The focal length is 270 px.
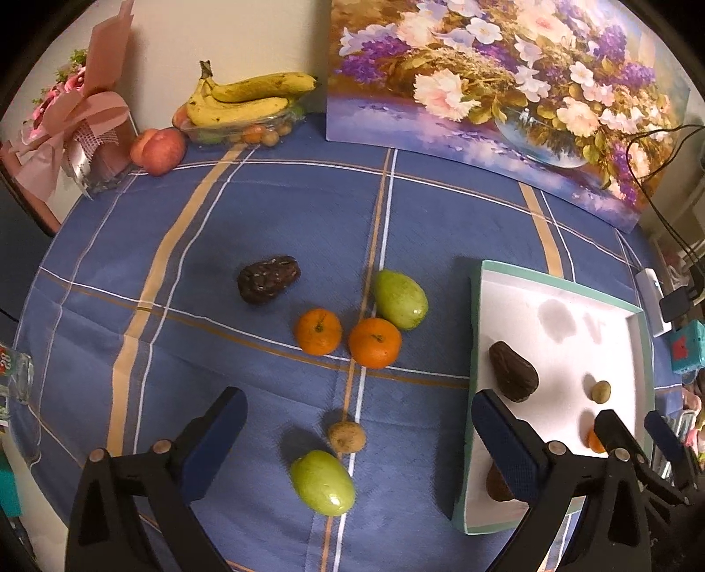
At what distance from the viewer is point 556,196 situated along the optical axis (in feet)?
1.031

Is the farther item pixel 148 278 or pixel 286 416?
pixel 148 278

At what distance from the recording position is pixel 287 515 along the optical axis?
0.157m

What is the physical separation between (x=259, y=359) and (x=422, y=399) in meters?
0.134

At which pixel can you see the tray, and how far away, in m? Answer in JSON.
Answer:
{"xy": [477, 315], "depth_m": 0.201}

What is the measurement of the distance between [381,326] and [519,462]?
0.454ft

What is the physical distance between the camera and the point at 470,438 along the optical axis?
0.167 meters

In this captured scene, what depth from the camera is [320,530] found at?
15.3 cm

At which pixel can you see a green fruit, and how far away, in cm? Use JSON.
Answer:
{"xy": [322, 482], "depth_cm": 14.5}

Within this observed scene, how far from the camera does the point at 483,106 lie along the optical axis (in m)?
0.246

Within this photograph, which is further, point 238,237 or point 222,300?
point 238,237

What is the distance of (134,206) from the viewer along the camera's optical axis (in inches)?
10.85

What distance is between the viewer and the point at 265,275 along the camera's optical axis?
0.211 metres

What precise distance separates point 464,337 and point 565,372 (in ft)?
0.403

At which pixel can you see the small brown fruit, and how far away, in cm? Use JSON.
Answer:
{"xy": [346, 437], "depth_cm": 17.0}

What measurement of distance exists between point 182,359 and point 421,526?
24.4 cm

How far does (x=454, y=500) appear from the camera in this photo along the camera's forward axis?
16.6 cm

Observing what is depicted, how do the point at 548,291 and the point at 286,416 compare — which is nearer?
the point at 286,416

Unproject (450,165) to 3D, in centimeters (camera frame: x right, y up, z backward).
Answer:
(12.8, 19.8, -31.7)

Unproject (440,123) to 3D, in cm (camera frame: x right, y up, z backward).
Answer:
(11.1, 24.3, -28.1)
